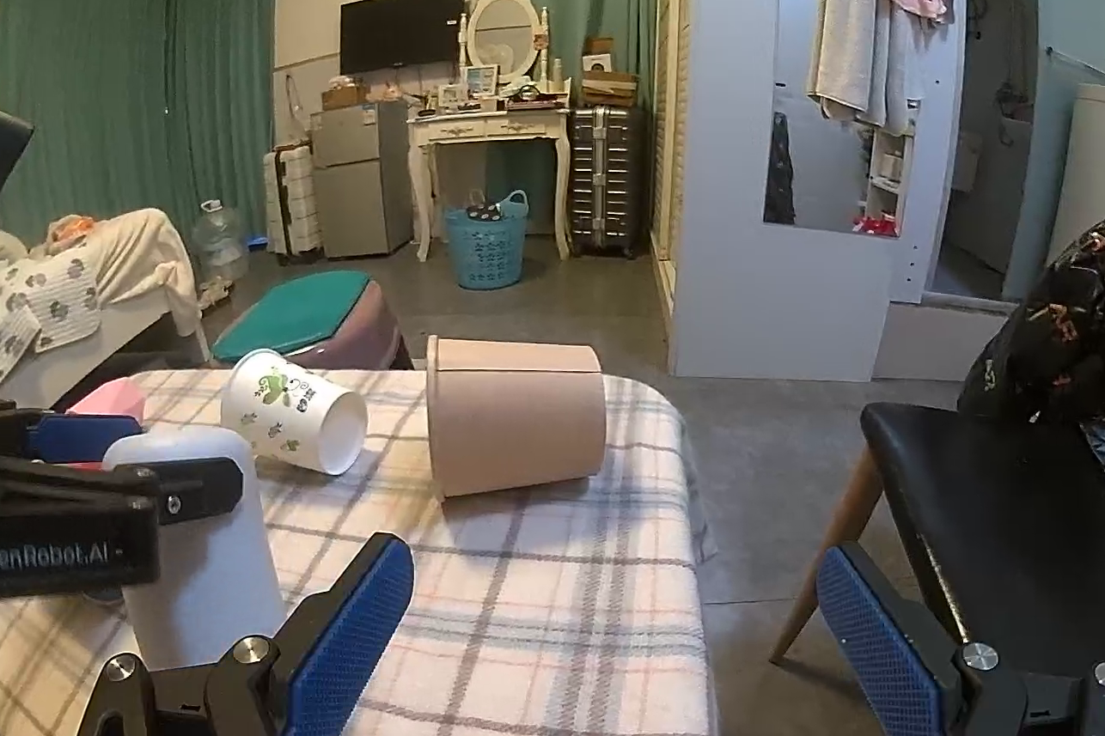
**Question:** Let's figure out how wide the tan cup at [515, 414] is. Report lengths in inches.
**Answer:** approx. 3.4 inches

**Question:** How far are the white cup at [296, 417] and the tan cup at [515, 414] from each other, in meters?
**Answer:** approx. 0.135 meters

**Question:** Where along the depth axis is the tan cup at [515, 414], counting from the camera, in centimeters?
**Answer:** approx. 24.7 centimeters

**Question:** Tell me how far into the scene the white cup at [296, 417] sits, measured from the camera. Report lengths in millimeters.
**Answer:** approx. 262 millimeters

